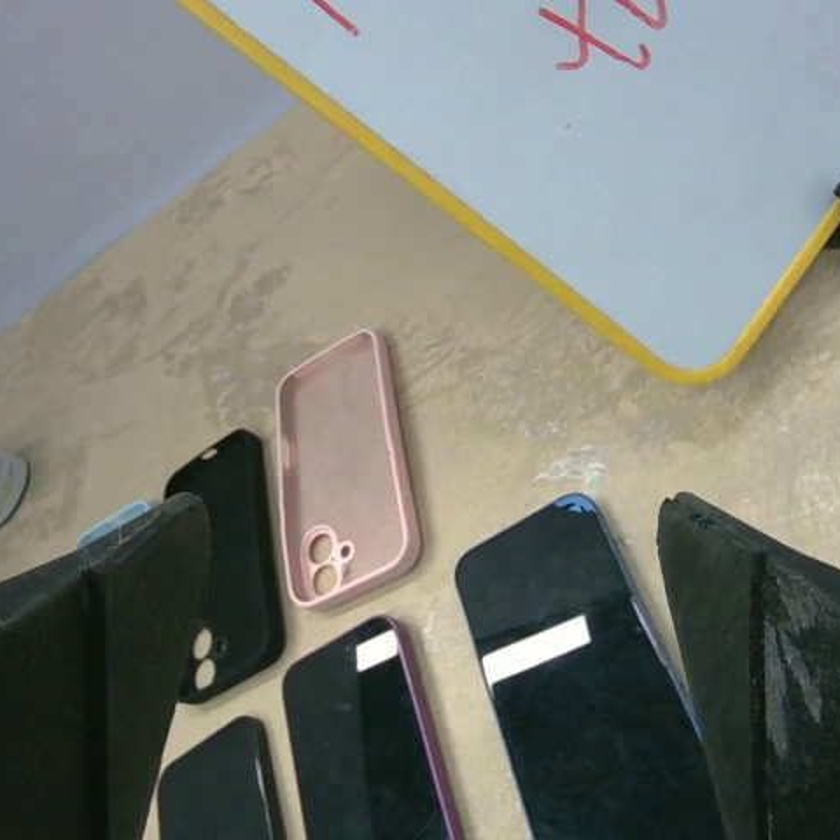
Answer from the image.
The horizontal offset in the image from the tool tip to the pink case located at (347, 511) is 4.7 centimeters left.
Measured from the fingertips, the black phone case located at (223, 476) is 33.8 centimeters away.
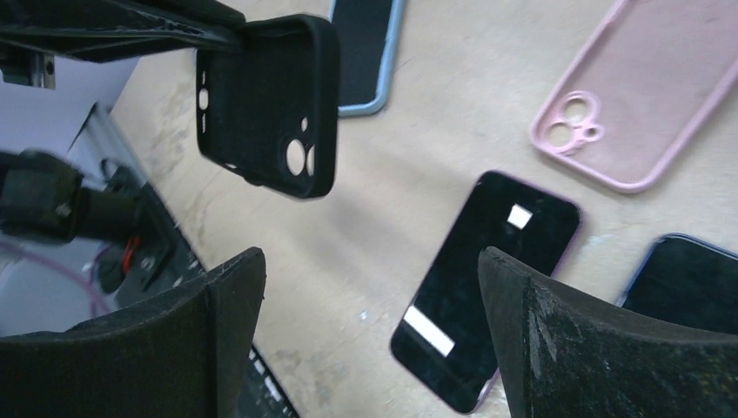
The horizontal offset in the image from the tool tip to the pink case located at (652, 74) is 16.2 centimeters right.
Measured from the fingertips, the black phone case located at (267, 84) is 9.9 centimeters away.
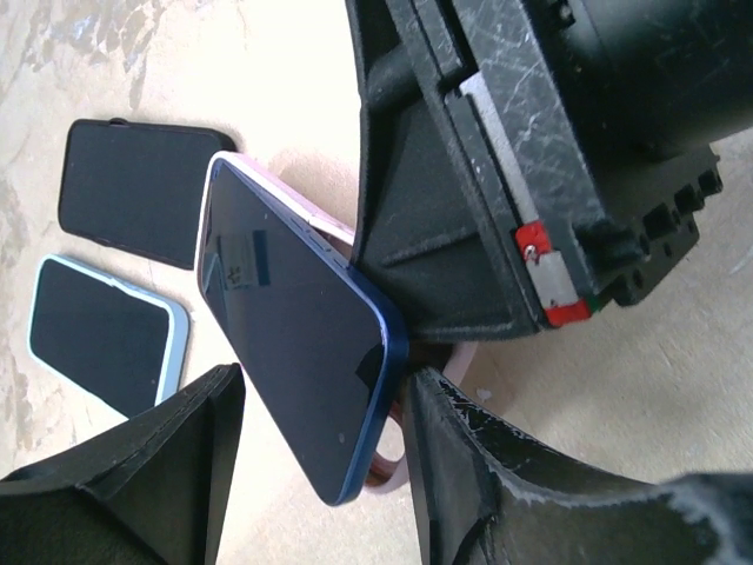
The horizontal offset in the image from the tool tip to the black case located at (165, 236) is 9.4 centimeters left.
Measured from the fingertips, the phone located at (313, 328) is 1.5 centimeters away.
